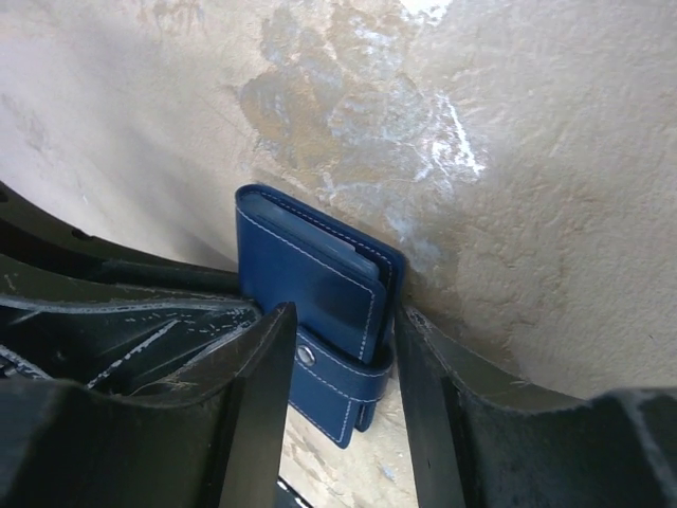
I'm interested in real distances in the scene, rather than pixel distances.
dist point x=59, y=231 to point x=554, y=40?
roughly 18.8 cm
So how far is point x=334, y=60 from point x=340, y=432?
roughly 14.8 cm
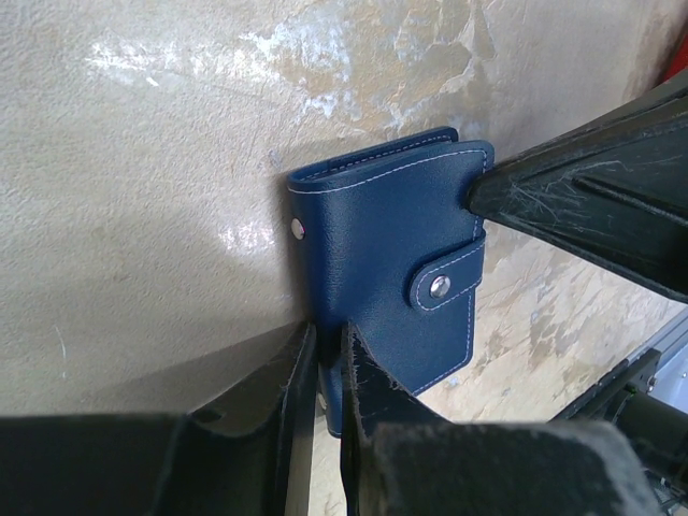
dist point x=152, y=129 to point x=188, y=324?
roughly 5.5 cm
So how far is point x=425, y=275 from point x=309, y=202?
roughly 5.3 cm
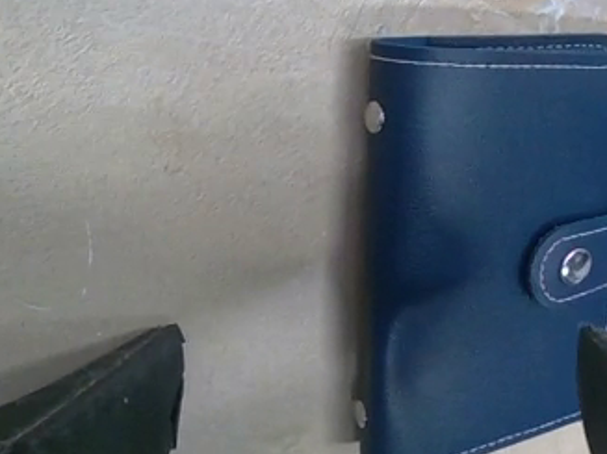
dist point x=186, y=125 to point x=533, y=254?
roughly 8.4 cm
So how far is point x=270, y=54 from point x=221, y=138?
roughly 1.9 cm
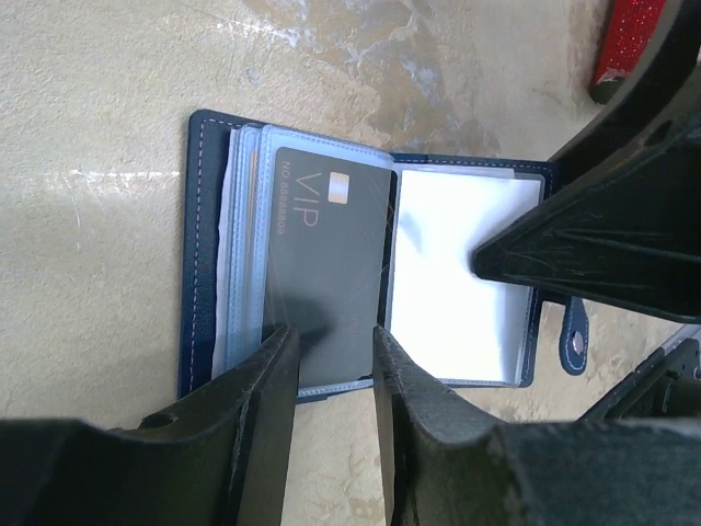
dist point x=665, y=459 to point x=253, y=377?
roughly 8.1 cm
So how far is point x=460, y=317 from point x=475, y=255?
roughly 2.8 cm
